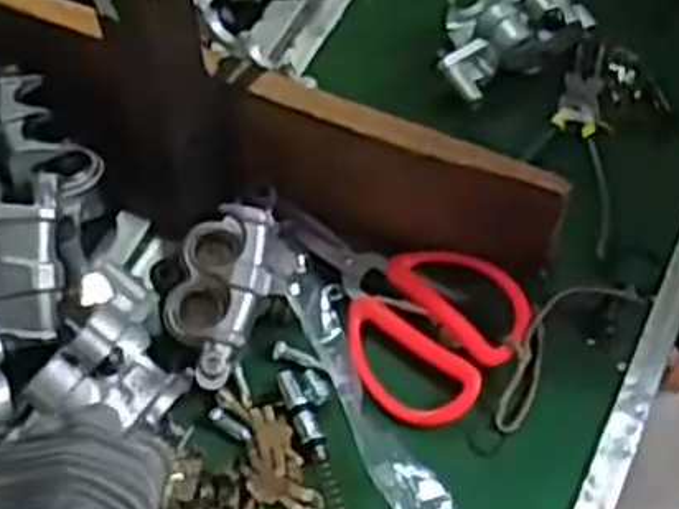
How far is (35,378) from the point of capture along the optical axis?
0.50 m

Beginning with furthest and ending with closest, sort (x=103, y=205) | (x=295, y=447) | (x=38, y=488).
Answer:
1. (x=103, y=205)
2. (x=295, y=447)
3. (x=38, y=488)

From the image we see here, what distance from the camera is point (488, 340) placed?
1.827 feet

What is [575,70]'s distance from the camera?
2.203 ft

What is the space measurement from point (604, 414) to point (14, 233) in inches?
12.44

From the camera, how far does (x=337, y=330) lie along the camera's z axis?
56.7 centimetres

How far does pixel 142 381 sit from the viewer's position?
0.55 metres

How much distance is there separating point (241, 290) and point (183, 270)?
4.7 cm

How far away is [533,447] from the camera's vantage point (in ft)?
1.79

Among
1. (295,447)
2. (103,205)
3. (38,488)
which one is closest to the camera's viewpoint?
(38,488)

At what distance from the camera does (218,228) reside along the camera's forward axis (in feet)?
1.86

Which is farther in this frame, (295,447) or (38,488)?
(295,447)

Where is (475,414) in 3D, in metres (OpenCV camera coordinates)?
(0.071, 0.083, 0.554)

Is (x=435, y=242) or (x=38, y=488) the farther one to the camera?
(x=435, y=242)

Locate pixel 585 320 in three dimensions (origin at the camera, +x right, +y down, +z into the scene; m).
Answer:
(0.134, 0.036, 0.575)

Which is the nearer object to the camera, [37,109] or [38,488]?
[38,488]

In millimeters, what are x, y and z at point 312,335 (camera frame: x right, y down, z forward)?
(-14, 42, 559)

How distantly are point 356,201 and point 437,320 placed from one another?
0.259 ft

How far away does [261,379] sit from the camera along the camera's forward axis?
0.57 metres

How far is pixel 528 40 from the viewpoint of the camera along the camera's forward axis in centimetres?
64.1

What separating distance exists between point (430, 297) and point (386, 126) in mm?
100

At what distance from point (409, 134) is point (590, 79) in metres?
0.19

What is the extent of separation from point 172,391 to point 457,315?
153mm
